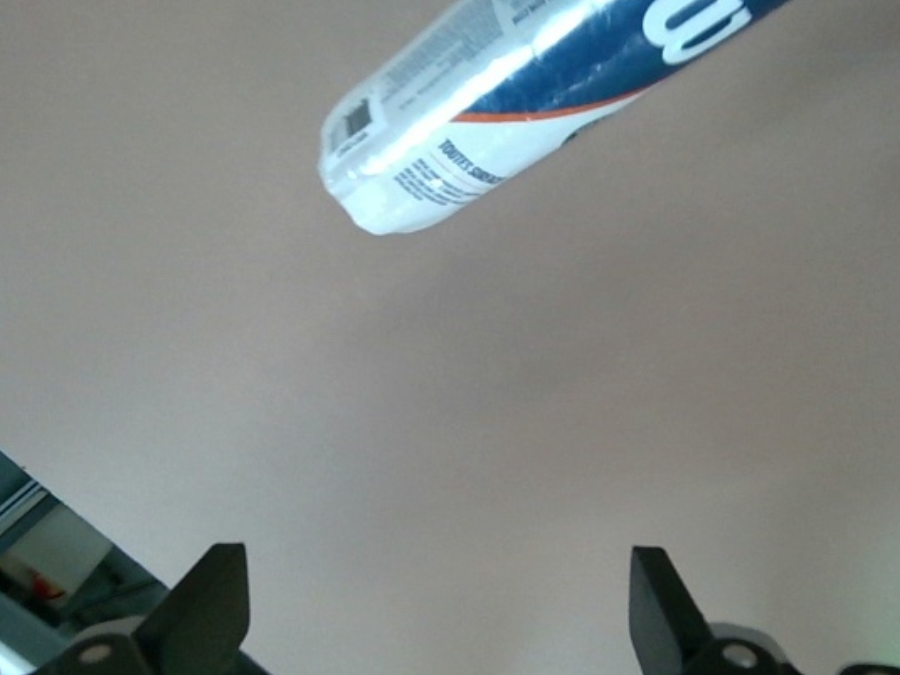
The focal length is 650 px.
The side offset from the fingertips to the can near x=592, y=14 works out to 0.048 meters to the right.
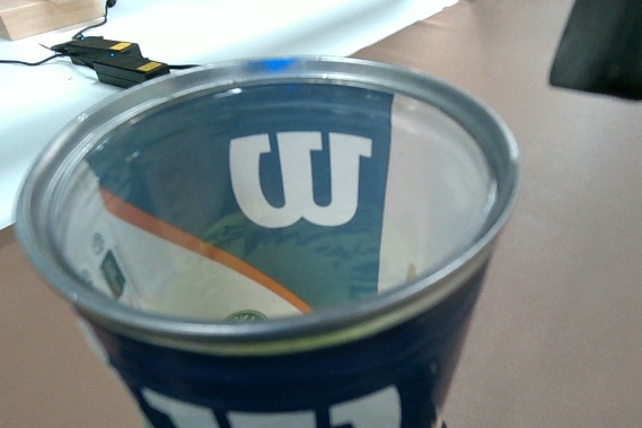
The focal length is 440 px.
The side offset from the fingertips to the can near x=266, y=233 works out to 0.014 meters to the left.
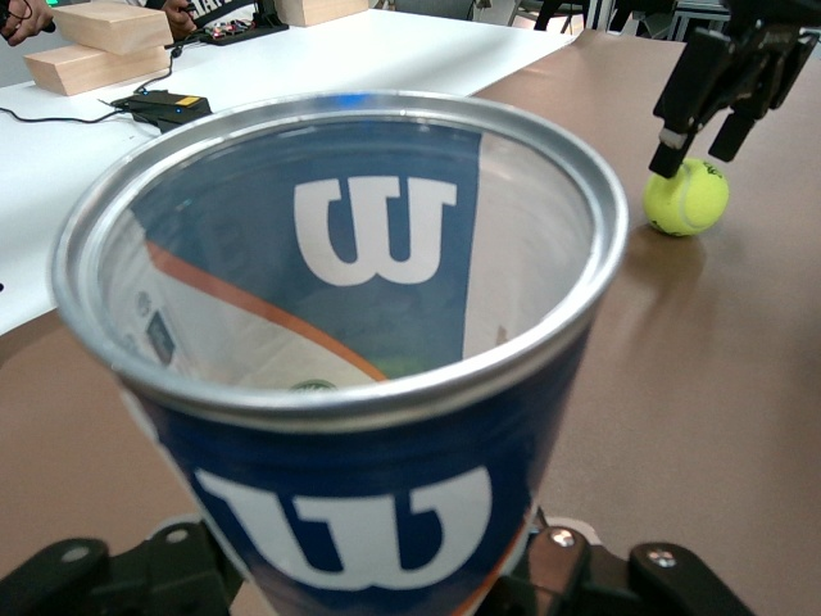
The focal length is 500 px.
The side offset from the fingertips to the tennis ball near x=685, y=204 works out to 0.239 meters to the right.
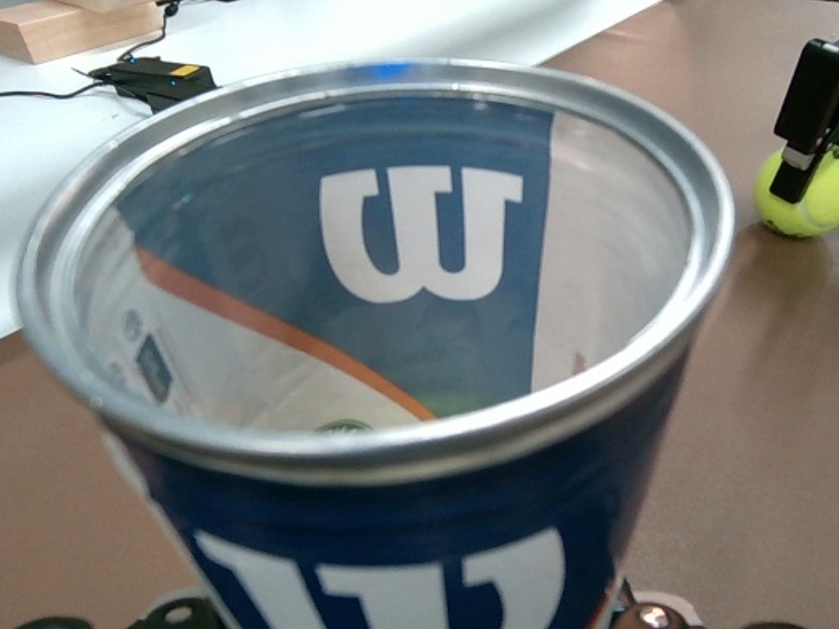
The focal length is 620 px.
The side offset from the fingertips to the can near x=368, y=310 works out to 0.014 meters to the left.
